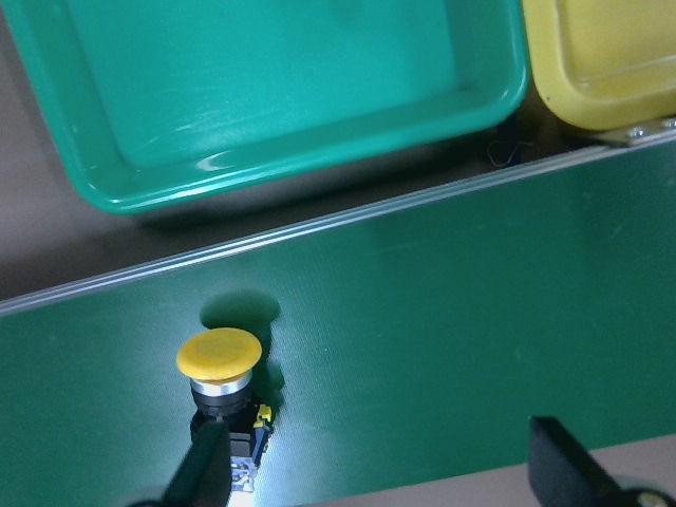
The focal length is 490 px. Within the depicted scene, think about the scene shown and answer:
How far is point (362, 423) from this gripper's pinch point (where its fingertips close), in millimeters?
101

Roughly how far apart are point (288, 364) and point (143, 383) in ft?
0.257

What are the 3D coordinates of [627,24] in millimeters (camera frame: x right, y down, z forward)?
(148, -118, 251)

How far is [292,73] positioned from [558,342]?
196mm

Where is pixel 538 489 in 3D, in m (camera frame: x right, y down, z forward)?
(0.056, 0.067, 0.139)

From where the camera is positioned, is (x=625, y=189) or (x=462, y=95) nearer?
(x=625, y=189)

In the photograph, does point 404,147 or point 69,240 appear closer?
point 404,147

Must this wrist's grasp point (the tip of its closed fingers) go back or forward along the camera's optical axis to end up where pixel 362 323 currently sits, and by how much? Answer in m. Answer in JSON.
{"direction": "forward", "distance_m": 0.080}

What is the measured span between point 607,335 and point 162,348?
21.9 centimetres

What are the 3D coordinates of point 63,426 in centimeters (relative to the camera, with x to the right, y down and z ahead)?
(-15.1, 9.4, 26.7)

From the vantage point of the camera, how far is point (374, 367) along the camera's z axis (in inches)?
9.70

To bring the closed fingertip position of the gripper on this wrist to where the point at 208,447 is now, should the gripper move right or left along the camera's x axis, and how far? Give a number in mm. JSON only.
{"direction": "left", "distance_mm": 46}

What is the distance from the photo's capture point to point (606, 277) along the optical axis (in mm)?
225

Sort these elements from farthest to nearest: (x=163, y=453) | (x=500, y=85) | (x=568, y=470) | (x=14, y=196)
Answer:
(x=14, y=196), (x=163, y=453), (x=500, y=85), (x=568, y=470)

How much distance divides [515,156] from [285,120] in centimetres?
13.1

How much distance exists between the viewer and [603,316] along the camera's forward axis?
23.1 centimetres

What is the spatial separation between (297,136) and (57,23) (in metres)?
0.140

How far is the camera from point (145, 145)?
0.286 metres

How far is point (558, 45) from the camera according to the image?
23.2 centimetres

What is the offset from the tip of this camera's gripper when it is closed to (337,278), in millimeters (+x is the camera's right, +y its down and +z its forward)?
(-13, -46, 73)

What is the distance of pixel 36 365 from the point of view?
257 millimetres

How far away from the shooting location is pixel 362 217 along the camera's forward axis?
0.225m

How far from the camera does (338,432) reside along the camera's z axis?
25.9cm

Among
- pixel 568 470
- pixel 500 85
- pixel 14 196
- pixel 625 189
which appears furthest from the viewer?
pixel 14 196

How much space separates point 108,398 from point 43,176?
0.464 ft

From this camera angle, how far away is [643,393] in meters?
0.241

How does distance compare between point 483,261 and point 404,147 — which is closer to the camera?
point 483,261
